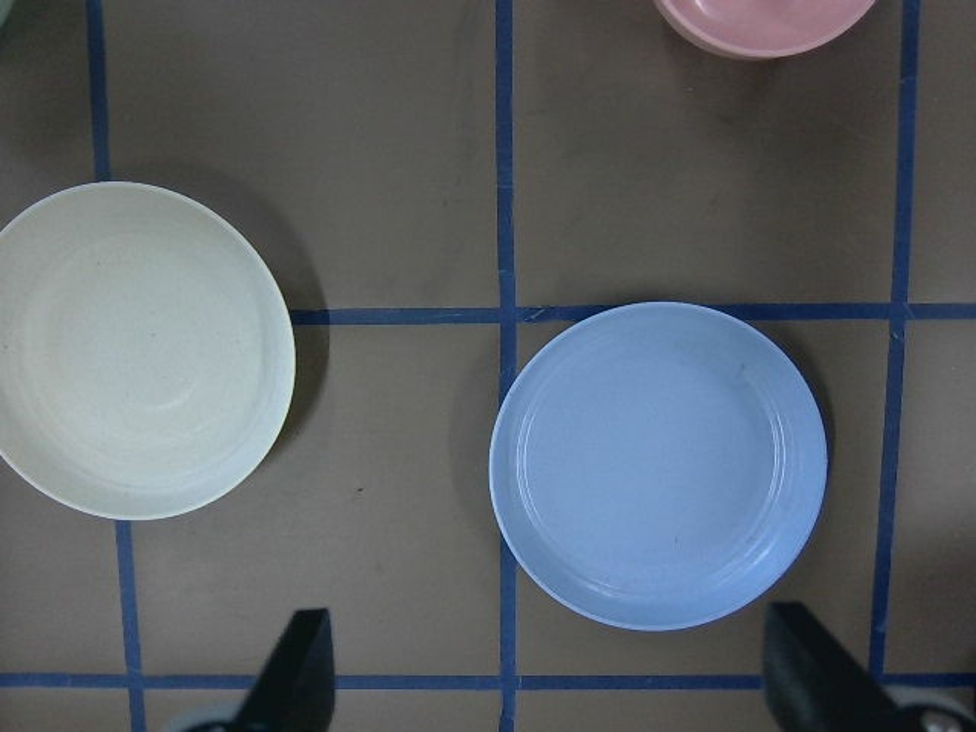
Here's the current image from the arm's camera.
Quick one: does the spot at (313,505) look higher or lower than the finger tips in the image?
In the image, the spot at (313,505) appears higher than the finger tips.
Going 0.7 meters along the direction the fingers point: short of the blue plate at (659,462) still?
No
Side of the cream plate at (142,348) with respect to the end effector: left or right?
To center on the cream plate at (142,348), the arm must translate left.
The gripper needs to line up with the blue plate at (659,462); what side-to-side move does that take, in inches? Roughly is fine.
The sideways correction needed to align the end effector with the blue plate at (659,462) is 4 inches right.
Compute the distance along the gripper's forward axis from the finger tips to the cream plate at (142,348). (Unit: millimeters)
Only counting the approach direction, the cream plate at (142,348) is forward of the fingertip plane by 285 millimeters.
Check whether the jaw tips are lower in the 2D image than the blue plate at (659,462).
Yes.
